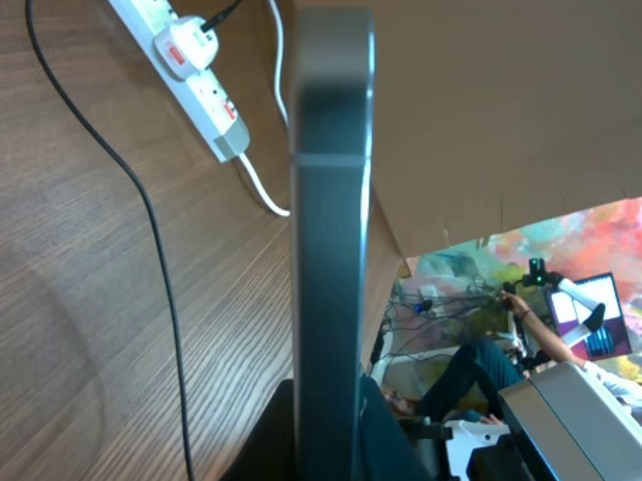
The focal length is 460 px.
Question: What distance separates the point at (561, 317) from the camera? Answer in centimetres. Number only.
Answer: 232.8

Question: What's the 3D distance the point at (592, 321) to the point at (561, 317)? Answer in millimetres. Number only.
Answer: 145

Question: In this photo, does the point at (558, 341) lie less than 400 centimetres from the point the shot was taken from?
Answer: Yes

